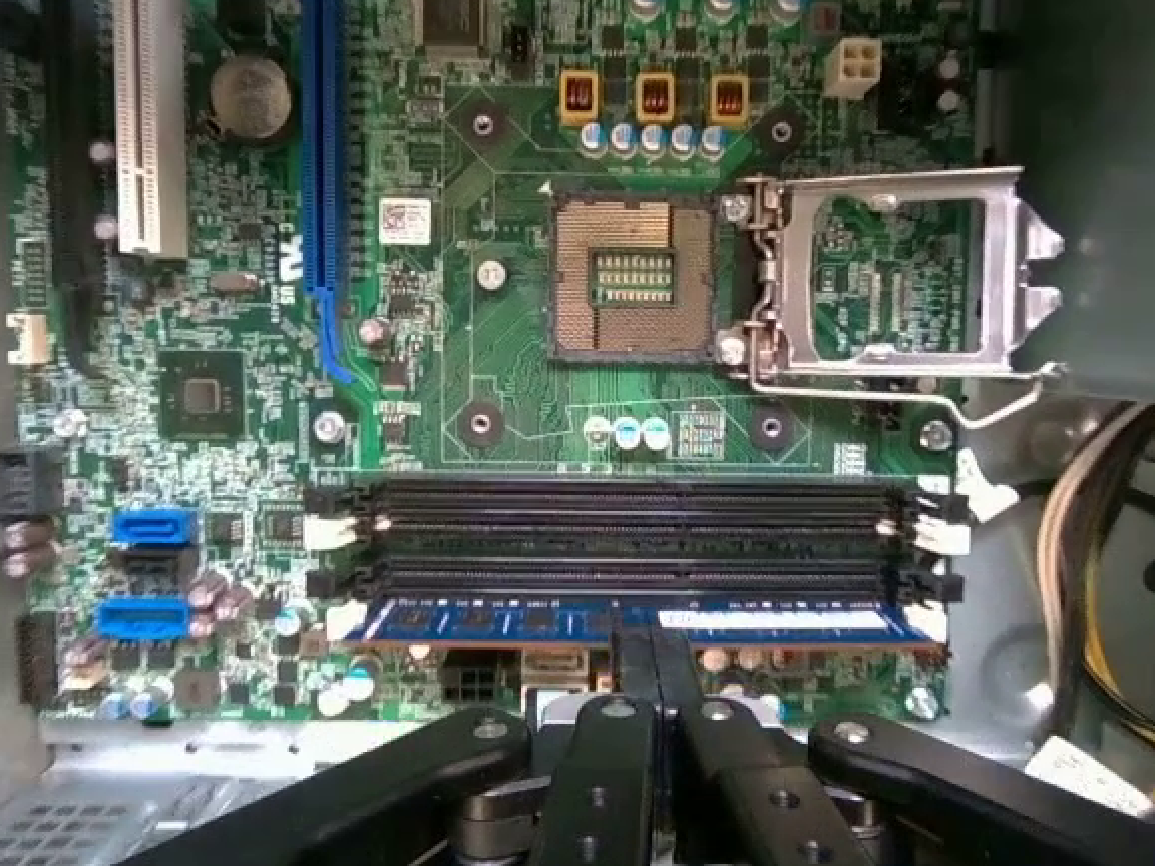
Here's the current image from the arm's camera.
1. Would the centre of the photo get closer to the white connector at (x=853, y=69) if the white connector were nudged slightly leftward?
yes
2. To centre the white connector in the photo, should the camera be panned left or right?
right
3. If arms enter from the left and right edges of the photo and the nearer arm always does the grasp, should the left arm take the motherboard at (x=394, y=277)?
yes
